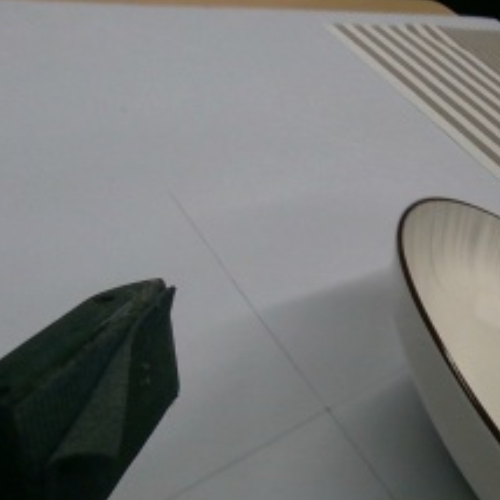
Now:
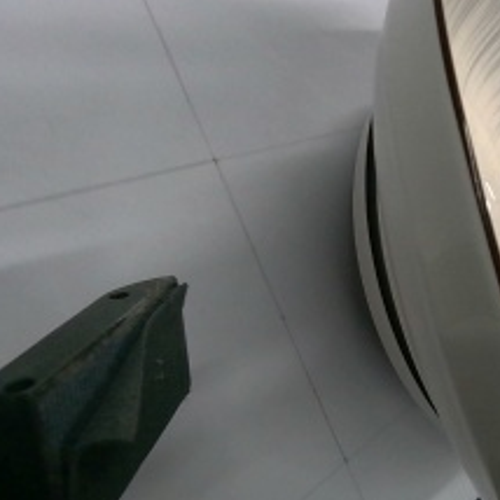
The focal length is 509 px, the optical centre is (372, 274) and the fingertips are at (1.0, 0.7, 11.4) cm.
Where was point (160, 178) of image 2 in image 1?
[290, 435]
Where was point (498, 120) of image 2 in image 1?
out of view
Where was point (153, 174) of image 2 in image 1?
[285, 433]
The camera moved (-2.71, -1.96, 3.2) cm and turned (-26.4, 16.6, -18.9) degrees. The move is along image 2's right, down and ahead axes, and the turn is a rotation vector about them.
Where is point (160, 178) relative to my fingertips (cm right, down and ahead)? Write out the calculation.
In image 1: (290, 435)
Lens distortion: small
Corrected for the turn = (290, 435) rotated by (26.4, -16.6, 18.9) degrees = (118, 137)
Parallax in x = 118 - 160 = -42 px
Pixels from centre = 118 - 372 = -254 px
Depth = (focal length · move right - pixels from centre · move ahead) / parallax = (509 · (-2.71) - (-254) · 3.2) / (-42) = (-1379.39 - (-812.8)) / (-42) = -566.59 / (-42) = 13.5 cm
Right of the camera = (x - centre x) · depth / focal length = (160 - 372) · 13.5 / 509 = -5.6 cm
Down from the camera = (y - centre y) · depth / focal length = (178 - 274) · 13.5 / 509 = -2.5 cm
Offset = (right, down, depth) - fingertips = (-5.6, -2.5, 13.5) - (1.0, 0.7, 11.4) = (-6.6, -3.2, 2.1) cm
Between the fingers? no
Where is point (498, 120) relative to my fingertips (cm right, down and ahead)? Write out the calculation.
In image 1: out of view, so can't triangulate
Estimated depth ≈ 22.1 cm
Right of the camera = (x - centre x) · depth / focal length = (498 - 372) · 22.1 / 509 = 5.5 cm
Down from the camera = (y - centre y) · depth / focal length = (120 - 274) · 22.1 / 509 = -6.7 cm
Offset = (right, down, depth) - fingertips = (5.5, -6.7, 22.1) - (1.0, 0.7, 11.4) = (4.5, -7.4, 10.7) cm
Between the fingers? no
